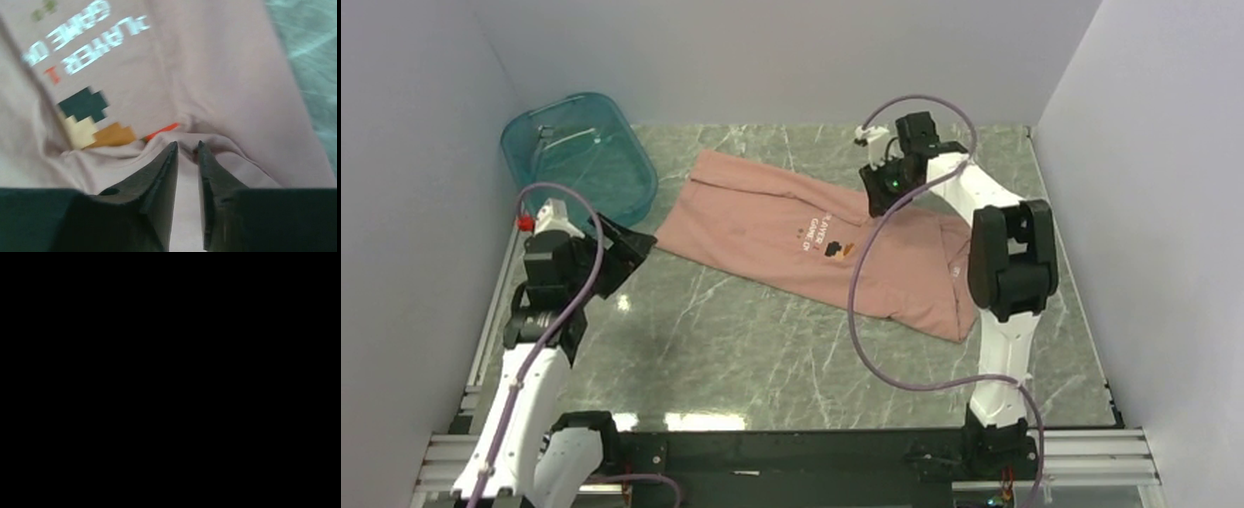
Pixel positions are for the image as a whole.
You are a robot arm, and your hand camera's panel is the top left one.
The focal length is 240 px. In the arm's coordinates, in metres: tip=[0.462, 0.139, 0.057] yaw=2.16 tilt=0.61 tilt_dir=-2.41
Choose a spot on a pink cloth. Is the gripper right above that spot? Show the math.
Pink cloth: pixel (209, 46)
Spot straight below the gripper: (193, 132)
Offset right in the picture ≈ 0.012 m
Offset up in the picture ≈ 0.061 m
Picture right, in the arm's axes = (cos(yaw), sin(yaw)) = (cos(2.16), sin(2.16)) = (-0.556, 0.831)
Picture up, in the arm's axes = (-sin(yaw), cos(yaw)) = (-0.831, -0.556)
Move = offset right × picture right + offset up × picture up = 0.012 × (-0.556, 0.831) + 0.061 × (-0.831, -0.556) = (-0.057, -0.024) m
Target = tip + move = (0.462, 0.139) + (-0.057, -0.024) = (0.405, 0.115) m
Length of the move = √((-0.057)² + (-0.024)²) = 0.062 m
Lined up (within 0.02 m)? 0.062 ≥ 0.02, so no
